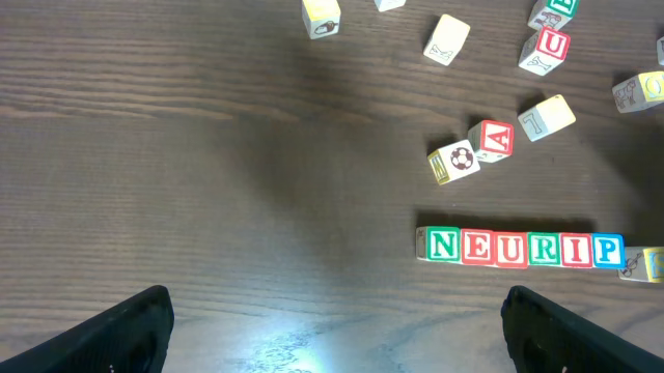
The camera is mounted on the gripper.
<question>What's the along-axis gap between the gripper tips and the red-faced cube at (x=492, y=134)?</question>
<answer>22.5cm</answer>
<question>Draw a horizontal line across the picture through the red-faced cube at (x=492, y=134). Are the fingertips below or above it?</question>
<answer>below</answer>
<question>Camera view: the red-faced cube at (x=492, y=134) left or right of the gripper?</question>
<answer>right</answer>
